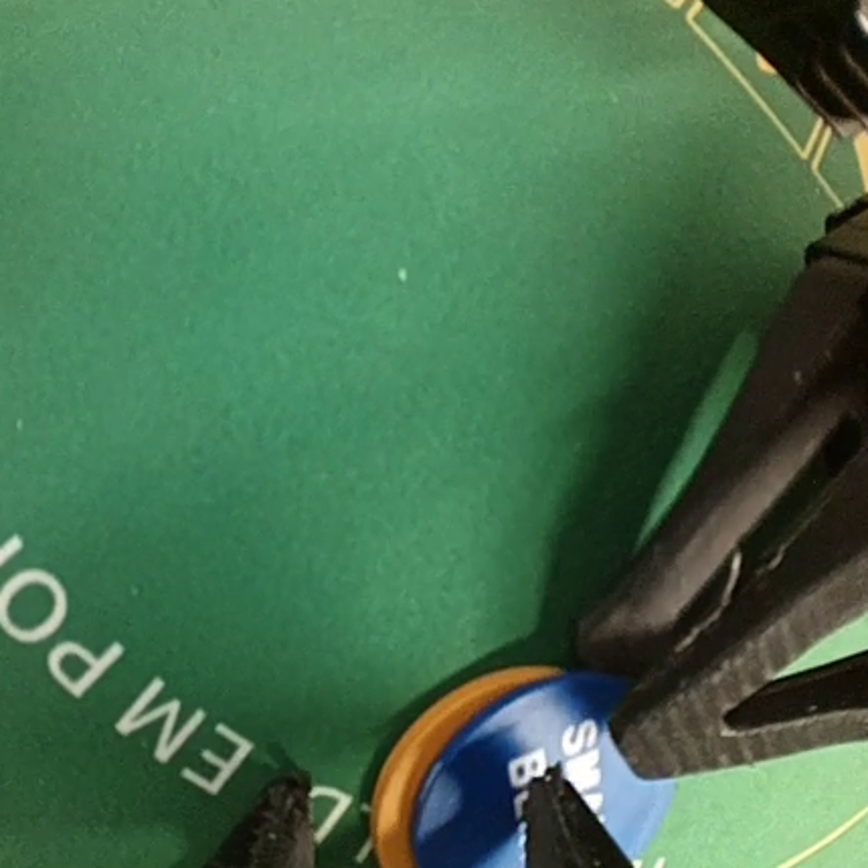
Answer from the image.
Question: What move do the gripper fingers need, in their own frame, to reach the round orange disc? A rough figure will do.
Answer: 0 mm to the right / 7 mm up / 7 mm forward

